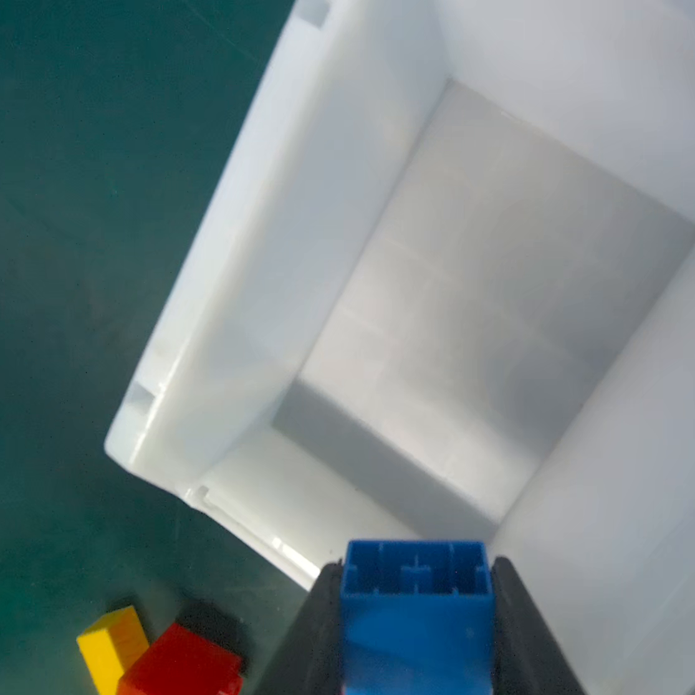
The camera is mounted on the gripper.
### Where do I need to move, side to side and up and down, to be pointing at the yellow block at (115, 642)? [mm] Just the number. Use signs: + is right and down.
(-133, +115)

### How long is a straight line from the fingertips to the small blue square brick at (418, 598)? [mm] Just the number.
19

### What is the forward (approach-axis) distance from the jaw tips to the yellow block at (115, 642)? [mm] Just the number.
56

